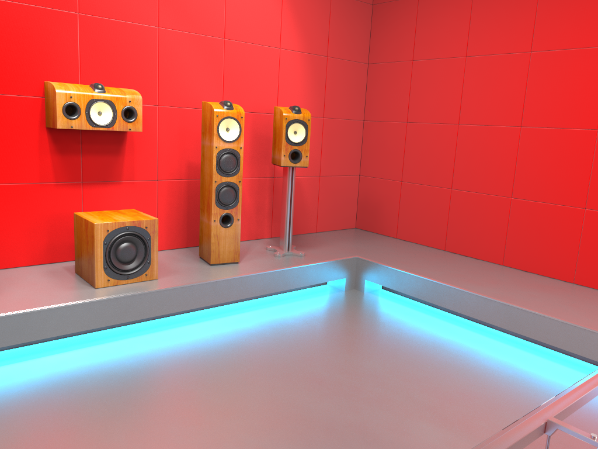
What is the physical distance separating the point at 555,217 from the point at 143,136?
2.81m

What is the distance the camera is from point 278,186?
4235 millimetres

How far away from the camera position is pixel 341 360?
2665 mm

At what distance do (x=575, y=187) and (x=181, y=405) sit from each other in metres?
2.77

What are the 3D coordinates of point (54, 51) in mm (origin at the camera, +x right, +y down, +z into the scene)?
(-1422, -1002, 3006)

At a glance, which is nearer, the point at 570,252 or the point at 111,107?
the point at 111,107

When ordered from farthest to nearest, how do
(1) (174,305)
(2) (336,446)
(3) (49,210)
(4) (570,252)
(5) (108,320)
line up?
1. (4) (570,252)
2. (3) (49,210)
3. (1) (174,305)
4. (5) (108,320)
5. (2) (336,446)

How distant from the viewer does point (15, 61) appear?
114 inches

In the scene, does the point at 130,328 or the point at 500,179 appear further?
the point at 500,179

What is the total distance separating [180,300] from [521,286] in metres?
2.12

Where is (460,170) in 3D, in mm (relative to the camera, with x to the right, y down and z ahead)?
(1248, -418, 4004)

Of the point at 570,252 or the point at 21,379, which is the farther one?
the point at 570,252

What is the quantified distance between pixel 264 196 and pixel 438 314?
163 cm

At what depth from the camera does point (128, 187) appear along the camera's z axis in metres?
3.43

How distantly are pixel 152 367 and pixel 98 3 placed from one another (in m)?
2.17

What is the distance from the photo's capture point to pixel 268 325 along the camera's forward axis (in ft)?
10.1

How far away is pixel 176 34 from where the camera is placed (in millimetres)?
3454

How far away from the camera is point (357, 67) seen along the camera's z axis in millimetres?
4564

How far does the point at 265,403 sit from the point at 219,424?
240 mm

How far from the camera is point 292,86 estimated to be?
414 cm

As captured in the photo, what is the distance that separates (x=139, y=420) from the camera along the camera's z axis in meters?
2.04

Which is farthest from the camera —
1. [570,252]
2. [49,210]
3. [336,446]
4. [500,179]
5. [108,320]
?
[500,179]

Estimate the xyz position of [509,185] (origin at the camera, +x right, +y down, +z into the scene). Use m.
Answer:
(1.51, -0.28, 3.71)
